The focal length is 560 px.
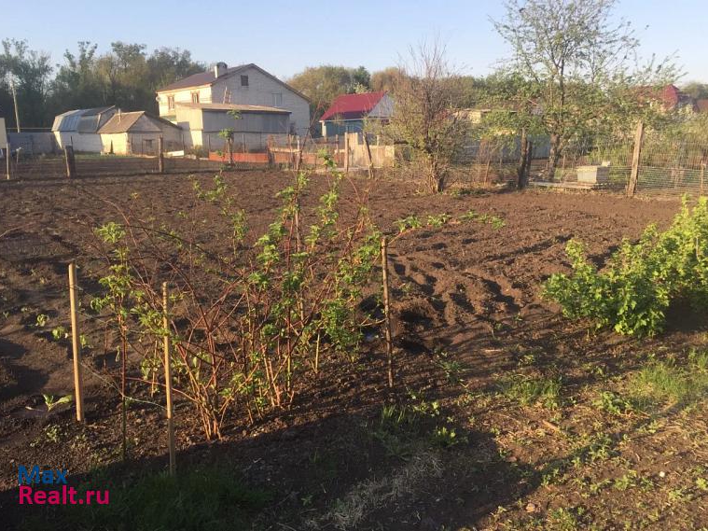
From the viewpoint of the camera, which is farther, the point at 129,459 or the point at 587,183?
the point at 587,183

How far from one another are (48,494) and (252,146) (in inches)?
1384

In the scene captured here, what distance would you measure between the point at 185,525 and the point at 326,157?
2216mm

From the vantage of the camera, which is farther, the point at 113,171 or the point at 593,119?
the point at 113,171

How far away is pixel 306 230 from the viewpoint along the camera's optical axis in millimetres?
9484

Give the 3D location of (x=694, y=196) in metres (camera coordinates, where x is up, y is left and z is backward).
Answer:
(1.51, -7.45, -12.22)

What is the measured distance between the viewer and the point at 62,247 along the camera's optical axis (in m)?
7.97

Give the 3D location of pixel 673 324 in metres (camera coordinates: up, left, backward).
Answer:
(-0.48, -2.63, -4.59)

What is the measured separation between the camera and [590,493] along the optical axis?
8.79 ft

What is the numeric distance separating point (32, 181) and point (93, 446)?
55.3 feet

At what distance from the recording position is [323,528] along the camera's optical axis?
2.57 metres

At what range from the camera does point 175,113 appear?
45.9 m

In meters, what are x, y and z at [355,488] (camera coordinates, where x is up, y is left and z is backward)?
(-1.13, -0.01, -2.84)

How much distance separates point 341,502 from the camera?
8.95ft

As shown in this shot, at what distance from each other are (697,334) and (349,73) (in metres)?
60.7

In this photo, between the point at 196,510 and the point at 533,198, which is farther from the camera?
the point at 533,198

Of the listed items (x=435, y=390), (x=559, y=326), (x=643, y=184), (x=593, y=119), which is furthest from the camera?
(x=593, y=119)

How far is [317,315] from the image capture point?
13.8ft

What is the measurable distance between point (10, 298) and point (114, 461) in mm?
3598

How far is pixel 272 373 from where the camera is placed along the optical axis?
11.6ft

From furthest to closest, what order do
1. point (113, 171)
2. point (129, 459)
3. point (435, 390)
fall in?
point (113, 171) → point (435, 390) → point (129, 459)

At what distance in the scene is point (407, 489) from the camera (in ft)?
9.27

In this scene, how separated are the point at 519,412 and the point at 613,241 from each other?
5.62 meters
